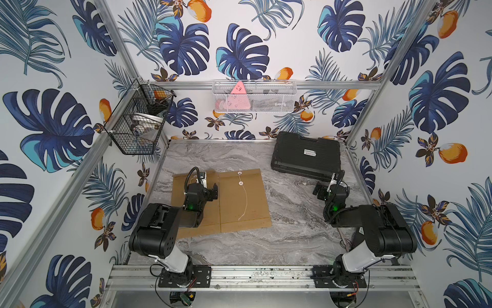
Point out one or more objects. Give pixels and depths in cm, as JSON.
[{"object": "black plastic tool case", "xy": [320, 158], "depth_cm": 107.2}]
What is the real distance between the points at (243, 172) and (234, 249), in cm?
40.5
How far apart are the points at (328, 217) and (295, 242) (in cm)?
21.1
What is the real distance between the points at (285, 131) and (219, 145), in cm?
43.2
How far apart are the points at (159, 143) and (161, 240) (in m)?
0.88
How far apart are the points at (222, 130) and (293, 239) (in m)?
0.75
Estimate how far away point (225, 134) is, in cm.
125.9
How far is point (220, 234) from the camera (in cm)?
86.9
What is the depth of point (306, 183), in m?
1.05
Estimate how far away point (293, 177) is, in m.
1.07
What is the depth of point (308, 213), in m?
0.94
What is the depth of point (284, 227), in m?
0.90
